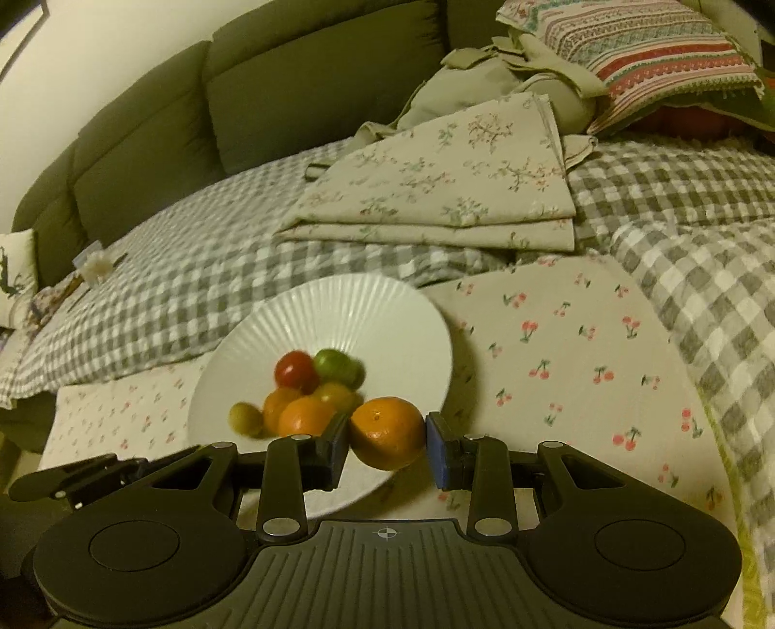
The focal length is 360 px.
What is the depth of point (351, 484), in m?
0.189
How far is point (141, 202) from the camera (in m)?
0.749
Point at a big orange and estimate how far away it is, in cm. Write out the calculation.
Location: (386, 426)
Edges: (387, 397), (387, 470)
Size in the image = 470 - 397 = 73 px
Physical size ≈ 2.8 cm
Distance = focal length * physical size / size in the image = 360 * 2.8 / 73 = 13.8 cm
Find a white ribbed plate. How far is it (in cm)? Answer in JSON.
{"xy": [372, 317], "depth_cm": 28.5}
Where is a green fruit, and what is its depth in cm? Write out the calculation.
Location: (334, 366)
Edges: (313, 361), (360, 374)
Size in the image = sqrt((360 - 313)^2 + (374 - 361)^2) = 49 px
Physical size ≈ 3.6 cm
Distance = focal length * physical size / size in the image = 360 * 3.6 / 49 = 26.4 cm
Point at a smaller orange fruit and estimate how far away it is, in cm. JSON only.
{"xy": [275, 402], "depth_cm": 24.2}
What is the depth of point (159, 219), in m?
0.685
